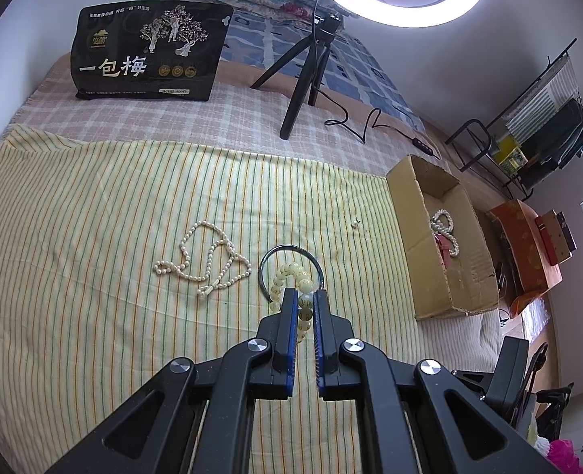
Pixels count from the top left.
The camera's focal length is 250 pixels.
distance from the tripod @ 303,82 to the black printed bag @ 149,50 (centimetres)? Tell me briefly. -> About 23.1cm.
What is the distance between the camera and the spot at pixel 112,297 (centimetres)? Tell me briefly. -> Roughly 16.9cm.
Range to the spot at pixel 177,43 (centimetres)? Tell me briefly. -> It's 23.3cm away.
